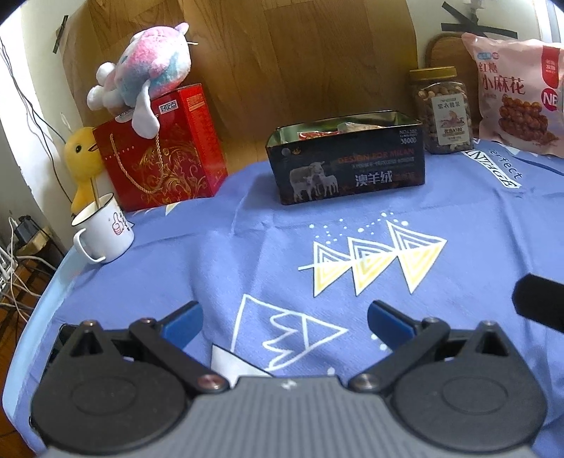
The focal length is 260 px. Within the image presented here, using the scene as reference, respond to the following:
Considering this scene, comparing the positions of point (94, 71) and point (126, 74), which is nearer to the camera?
point (126, 74)

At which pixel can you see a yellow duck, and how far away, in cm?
(83, 159), 37.5 cm

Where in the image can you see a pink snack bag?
[516, 92]

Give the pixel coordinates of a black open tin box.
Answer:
(347, 166)

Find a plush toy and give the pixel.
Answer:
[145,81]

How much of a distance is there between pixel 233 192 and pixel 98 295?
0.260 metres

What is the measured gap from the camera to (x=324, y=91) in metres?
0.430

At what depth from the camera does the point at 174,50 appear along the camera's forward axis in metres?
0.302

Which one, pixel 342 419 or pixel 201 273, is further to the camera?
pixel 201 273

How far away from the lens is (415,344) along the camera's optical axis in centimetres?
7.2

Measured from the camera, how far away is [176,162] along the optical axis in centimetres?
39.9

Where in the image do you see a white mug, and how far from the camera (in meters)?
(104, 229), 0.323 meters

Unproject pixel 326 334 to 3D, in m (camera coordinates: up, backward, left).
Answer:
(-0.070, -0.188, -0.029)

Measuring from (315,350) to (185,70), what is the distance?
0.451 metres

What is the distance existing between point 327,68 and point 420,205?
1.013ft

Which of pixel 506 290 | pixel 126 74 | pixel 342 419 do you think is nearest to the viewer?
pixel 342 419

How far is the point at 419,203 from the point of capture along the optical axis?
28.1 cm

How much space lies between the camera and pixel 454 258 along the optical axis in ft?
0.682

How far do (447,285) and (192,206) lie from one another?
0.373 meters

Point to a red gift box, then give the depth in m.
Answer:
(162, 148), 0.383 m

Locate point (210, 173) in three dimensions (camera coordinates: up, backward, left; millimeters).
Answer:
(117, -431, 136)

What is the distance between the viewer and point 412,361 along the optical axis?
62 mm

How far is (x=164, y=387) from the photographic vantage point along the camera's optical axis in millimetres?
49
